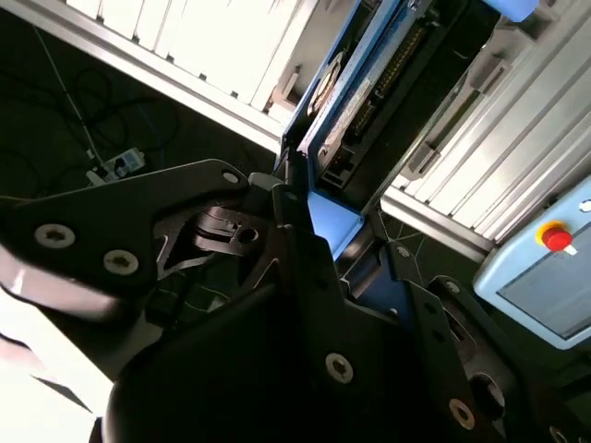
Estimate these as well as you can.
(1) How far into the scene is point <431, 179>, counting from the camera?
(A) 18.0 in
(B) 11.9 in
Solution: A
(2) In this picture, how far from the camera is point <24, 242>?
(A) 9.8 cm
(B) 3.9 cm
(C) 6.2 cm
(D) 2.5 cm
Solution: C
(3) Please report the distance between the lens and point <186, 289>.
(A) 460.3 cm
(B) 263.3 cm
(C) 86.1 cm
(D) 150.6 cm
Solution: D
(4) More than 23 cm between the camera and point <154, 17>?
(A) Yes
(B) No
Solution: A
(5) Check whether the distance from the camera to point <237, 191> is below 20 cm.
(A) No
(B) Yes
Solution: B
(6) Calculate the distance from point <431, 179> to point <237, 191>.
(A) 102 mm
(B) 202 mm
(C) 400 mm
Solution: C
